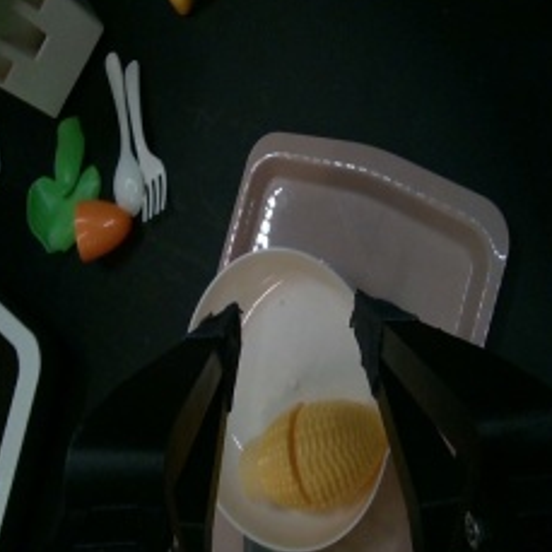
### Give the pixel coordinates of the pink tray.
(427,230)

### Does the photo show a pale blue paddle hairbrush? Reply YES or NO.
NO

### Where in the image can you see a fork?
(150,167)

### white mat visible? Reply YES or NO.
NO

### Looking at this photo, what's the depth of the carrot (centimetres)? No need to be exact. Tell me briefly.
The carrot sits about 30 centimetres away.

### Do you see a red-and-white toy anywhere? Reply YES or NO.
NO

### Is the gap between the camera and pixel (169,389) smaller than 3.8 centimetres? Reply YES or NO.
NO

### Q: distance between pixel (480,333) and pixel (533,162) (centimetres)? No need to be exact. Tell me briefly.
roughly 7 centimetres

